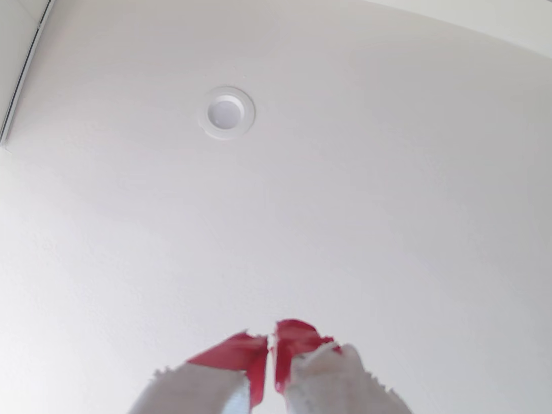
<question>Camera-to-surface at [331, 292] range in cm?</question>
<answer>96.3 cm.</answer>
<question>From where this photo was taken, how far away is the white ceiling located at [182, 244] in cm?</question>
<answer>97.2 cm.</answer>
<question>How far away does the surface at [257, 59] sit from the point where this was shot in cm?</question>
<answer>105.5 cm.</answer>
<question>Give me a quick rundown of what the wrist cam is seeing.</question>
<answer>The camera is pointed up at a mostly bare, pale ceiling with one round light fixture in it. The gripper's red-tipped fingers show at the bottom edge, out of focus. There's a thin dark line running along the upper left edge.</answer>
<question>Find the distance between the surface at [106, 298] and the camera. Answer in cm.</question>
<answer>94.8 cm.</answer>
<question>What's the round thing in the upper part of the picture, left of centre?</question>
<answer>It's a round white recessed ceiling light.</answer>
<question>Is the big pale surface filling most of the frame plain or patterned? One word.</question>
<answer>Plain</answer>
